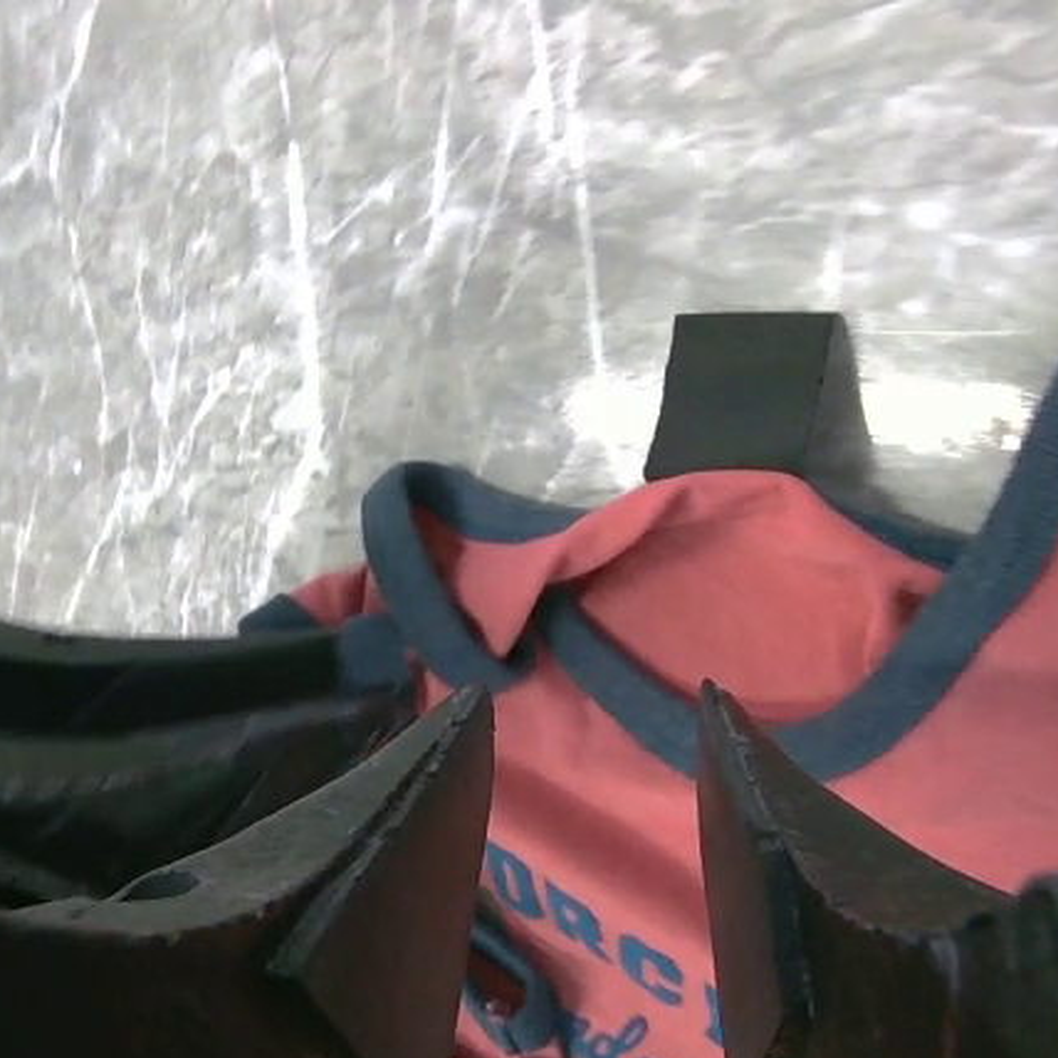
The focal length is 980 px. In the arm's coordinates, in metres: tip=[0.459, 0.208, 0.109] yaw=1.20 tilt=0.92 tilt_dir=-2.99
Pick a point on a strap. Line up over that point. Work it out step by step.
Strap: pixel (757, 381)
Spot straight below the gripper: (815, 634)
Offset right in the picture ≈ -0.013 m
Offset up in the picture ≈ 0.057 m
Picture right, in the arm's axes = (cos(yaw), sin(yaw)) = (cos(1.20), sin(1.20)) = (0.362, 0.932)
Picture up, in the arm's axes = (-sin(yaw), cos(yaw)) = (-0.932, 0.362)
Move = offset right × picture right + offset up × picture up = -0.013 × (0.362, 0.932) + 0.057 × (-0.932, 0.362) = (-0.058, 0.009) m
Goal = tip + move = (0.459, 0.208) + (-0.058, 0.009) = (0.401, 0.217) m
Length of the move = √((-0.058)² + 0.009²) = 0.059 m
Lined up before moving (within 0.02 m)? 0.059 ≥ 0.02, so no
